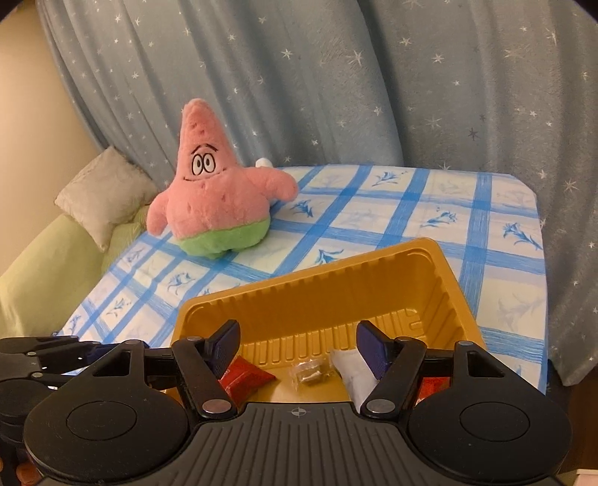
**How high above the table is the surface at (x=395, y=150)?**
Approximately 28 millimeters.

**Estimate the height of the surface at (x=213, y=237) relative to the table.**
Approximately 60 millimeters.

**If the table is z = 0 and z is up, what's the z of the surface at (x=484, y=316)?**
Approximately 0 millimeters.

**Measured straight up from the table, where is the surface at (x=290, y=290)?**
Approximately 58 millimeters.

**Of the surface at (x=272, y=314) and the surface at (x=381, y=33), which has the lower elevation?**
The surface at (x=272, y=314).

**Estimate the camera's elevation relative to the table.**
Approximately 243 millimeters.

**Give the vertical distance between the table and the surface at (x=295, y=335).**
Approximately 0 millimeters.

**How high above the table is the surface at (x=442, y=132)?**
Approximately 45 millimeters.

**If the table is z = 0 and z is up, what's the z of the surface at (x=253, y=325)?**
Approximately 24 millimeters.

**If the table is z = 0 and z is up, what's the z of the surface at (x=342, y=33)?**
Approximately 270 millimeters.

